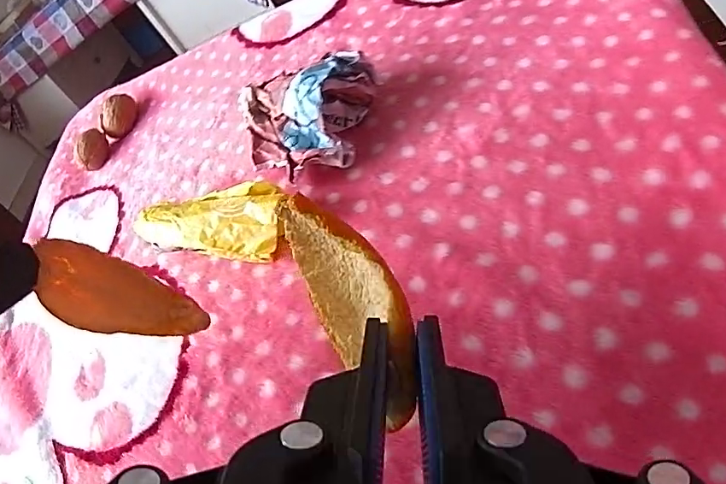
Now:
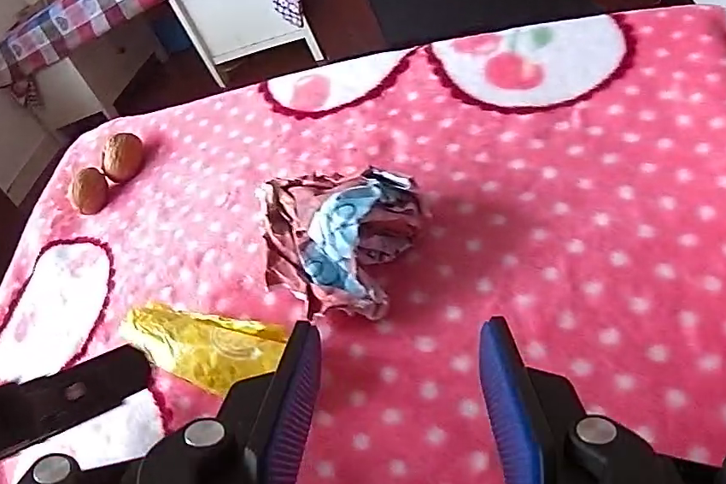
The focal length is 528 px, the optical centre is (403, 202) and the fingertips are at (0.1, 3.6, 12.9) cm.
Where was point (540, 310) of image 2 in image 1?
[479, 133]
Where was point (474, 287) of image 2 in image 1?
[423, 130]
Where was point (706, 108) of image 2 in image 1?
out of view
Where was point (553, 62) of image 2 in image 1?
out of view
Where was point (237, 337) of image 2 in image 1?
[232, 200]
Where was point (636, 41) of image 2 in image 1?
out of view
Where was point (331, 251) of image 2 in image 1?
[302, 119]
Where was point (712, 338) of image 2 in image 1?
[626, 125]
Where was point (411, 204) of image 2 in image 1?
[363, 74]
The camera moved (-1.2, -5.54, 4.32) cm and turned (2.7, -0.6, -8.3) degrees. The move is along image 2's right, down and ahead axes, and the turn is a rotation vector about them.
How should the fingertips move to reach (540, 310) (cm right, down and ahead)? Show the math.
Same point in image 1: (479, 133)
Lens distortion: small
Without the rotation = (479, 133) rotated by (-2.7, 0.6, 8.3) degrees = (492, 170)
Disparity in y = 170 - 310 = -140 px
Pixels from centre = 170 - 202 = -32 px
Depth = (focal length * move down - pixels from centre * move ahead) / disparity = (528 * (-5.54) - (-32) * 4.32) / (-140) = (-2925.12 - (-138.24)) / (-140) = -2786.88 / (-140) = 19.9 cm
Right of the camera ≈ 5.4 cm
Down from the camera ≈ 4.2 cm
Offset = (right, down, depth) - fingertips = (5.4, 4.2, 19.9) - (0.1, 3.6, 12.9) = (5.3, 0.6, 7.0) cm
Between the fingers? no
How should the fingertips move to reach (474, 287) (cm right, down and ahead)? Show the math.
Same point in image 1: (423, 130)
Lens distortion: small
Without the rotation = (423, 130) rotated by (-2.7, 0.6, 8.3) degrees = (437, 159)
Disparity in y = 159 - 287 = -128 px
Pixels from centre = 159 - 202 = -43 px
Depth = (focal length * move down - pixels from centre * move ahead) / disparity = (528 * (-5.54) - (-43) * 4.32) / (-128) = (-2925.12 - (-185.76)) / (-128) = -2739.36 / (-128) = 21.4 cm
Right of the camera = (x - centre x) * depth / focal length = (474 - 403) * 21.4 / 528 = 2.9 cm
Down from the camera = (y - centre y) * depth / focal length = (287 - 202) * 21.4 / 528 = 3.4 cm
Offset = (right, down, depth) - fingertips = (2.9, 3.4, 21.4) - (0.1, 3.6, 12.9) = (2.8, -0.2, 8.5) cm
Between the fingers? no
